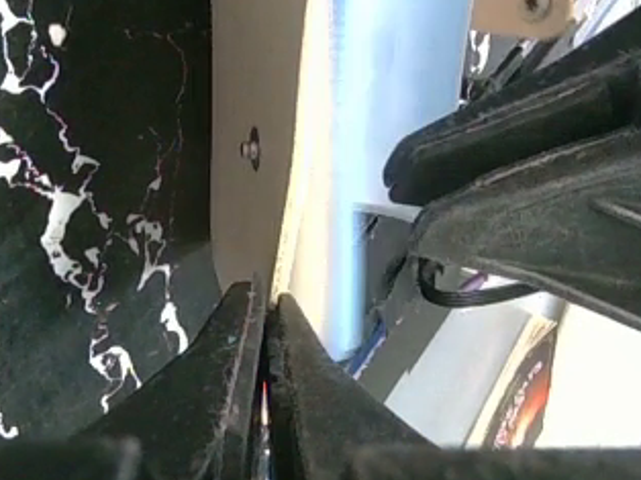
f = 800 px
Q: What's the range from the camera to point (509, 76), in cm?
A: 42.4 cm
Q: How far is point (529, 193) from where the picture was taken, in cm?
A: 15.4 cm
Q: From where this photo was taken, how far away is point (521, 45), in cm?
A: 43.3 cm
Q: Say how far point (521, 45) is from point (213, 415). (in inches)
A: 15.2 in
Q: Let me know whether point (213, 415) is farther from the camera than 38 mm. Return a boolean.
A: True
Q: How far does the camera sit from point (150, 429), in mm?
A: 82 mm
